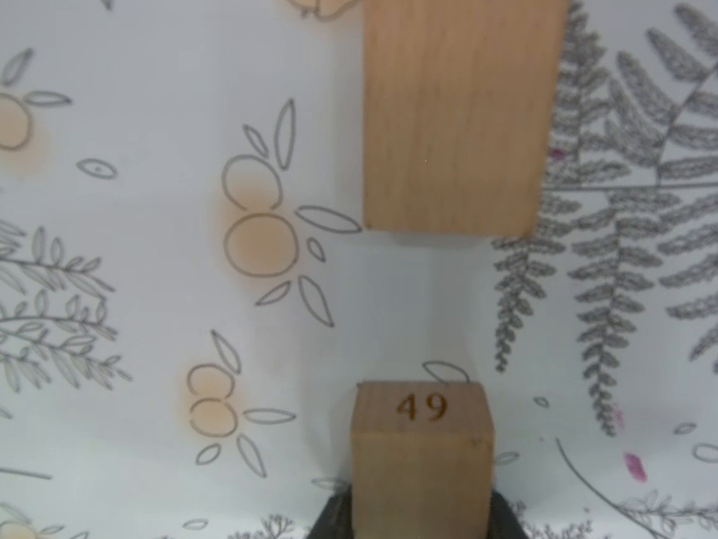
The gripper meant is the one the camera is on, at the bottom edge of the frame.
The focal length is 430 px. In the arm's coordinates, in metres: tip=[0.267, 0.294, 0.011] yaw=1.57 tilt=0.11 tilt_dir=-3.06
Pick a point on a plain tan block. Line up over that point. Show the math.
Plain tan block: at (421, 450)
Going straight down, the gripper lands at: (412, 517)
Error right in the image ~ 0.002 m
Error up in the image ~ 0.029 m
Image right, in the arm's axes = (cos(yaw), sin(yaw)) = (cos(1.57), sin(1.57)) = (0.001, 1.000)
Image up, in the arm's axes = (-sin(yaw), cos(yaw)) = (-1.000, 0.001)
Move = error right * image right + error up * image up = 0.002 * (0.001, 1.000) + 0.029 * (-1.000, 0.001) = (-0.029, 0.002) m
Goal = tip + move = (0.267, 0.294) + (-0.029, 0.002) = (0.238, 0.296) m
Distance to move = sqrt((-0.029)**2 + 0.002**2) = 0.029 m
Lined up before moving (within 0.02 m)? 0.029 >= 0.02, so no
